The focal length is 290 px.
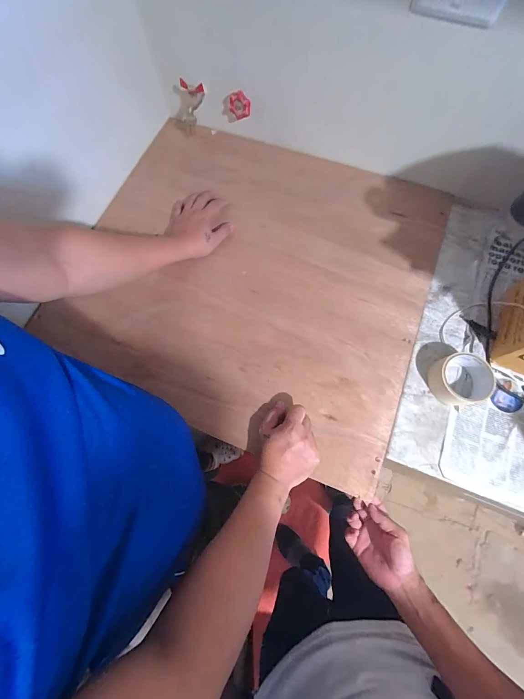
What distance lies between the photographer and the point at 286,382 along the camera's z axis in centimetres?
53.8

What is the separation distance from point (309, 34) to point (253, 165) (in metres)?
0.242

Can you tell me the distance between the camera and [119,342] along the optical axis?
1.857ft

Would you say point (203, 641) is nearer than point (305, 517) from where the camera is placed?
Yes

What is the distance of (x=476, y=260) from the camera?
59.7 centimetres

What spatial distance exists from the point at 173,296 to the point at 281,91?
487mm

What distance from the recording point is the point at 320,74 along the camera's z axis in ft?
1.816

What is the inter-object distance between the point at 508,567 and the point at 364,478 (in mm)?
1303

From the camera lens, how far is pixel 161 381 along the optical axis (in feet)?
1.771

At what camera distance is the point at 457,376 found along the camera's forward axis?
0.533 metres

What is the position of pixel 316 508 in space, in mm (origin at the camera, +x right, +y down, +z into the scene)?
(237, 684, 1245)

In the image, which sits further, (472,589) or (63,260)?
(472,589)

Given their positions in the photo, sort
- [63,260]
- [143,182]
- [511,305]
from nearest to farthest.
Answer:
[63,260], [511,305], [143,182]

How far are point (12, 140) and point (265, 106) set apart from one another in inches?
19.36

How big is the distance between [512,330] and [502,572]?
4.298ft

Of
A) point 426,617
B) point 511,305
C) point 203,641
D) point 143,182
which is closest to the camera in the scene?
point 203,641

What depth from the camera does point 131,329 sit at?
571 mm

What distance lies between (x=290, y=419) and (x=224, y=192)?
0.526 meters

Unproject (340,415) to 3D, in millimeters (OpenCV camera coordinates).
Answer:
(141, 118, 519)

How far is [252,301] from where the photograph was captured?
0.584 meters

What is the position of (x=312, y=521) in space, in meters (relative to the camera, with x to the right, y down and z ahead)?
(0.212, 0.725, 1.217)

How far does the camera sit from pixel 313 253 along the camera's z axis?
610 mm
